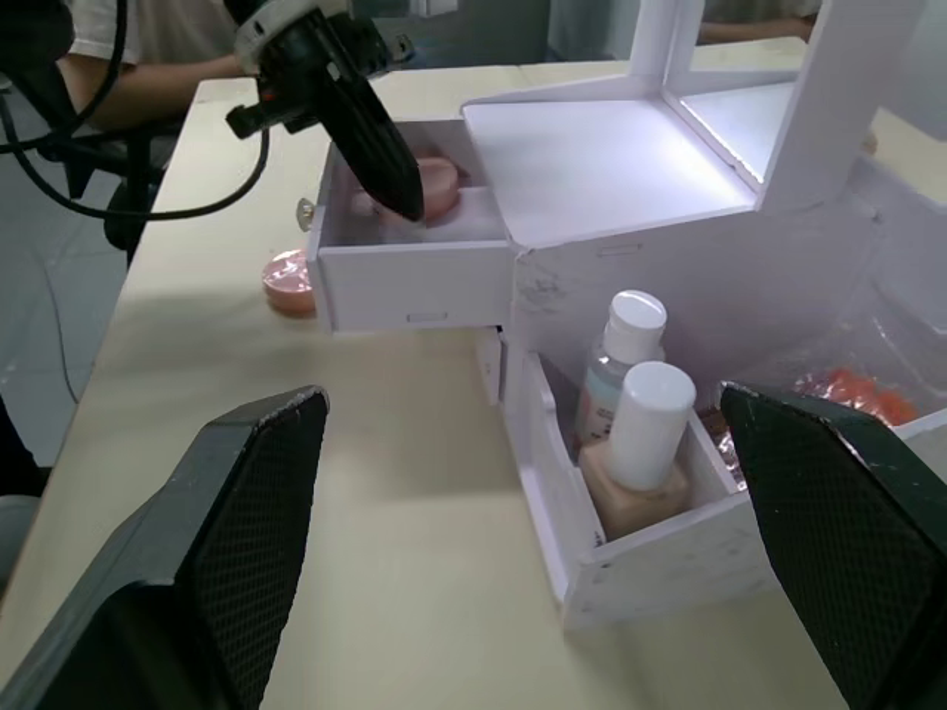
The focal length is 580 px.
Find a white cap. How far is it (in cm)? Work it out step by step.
Location: (659, 392)
Edge pixels: (626, 487), (667, 364)
Size in the image = sqrt((667 - 626)**2 + (487 - 364)**2) = 130 px
True size ~ 4.7 cm
Distance from the camera = focal length * true size / size in the image = 580 * 4.7 / 130 = 21.0 cm
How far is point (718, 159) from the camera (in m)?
0.296
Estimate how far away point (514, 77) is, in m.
0.717
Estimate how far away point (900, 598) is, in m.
0.061
